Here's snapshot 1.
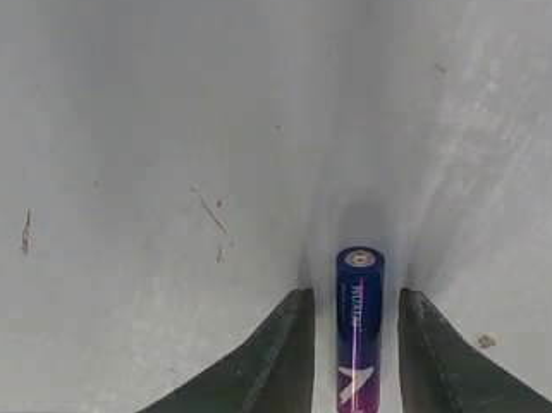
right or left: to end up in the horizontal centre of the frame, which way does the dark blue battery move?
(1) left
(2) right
1
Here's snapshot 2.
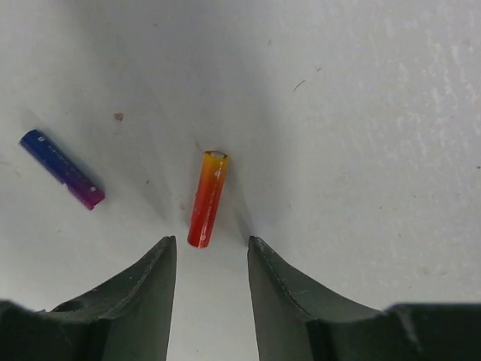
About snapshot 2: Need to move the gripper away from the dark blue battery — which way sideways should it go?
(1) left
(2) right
2
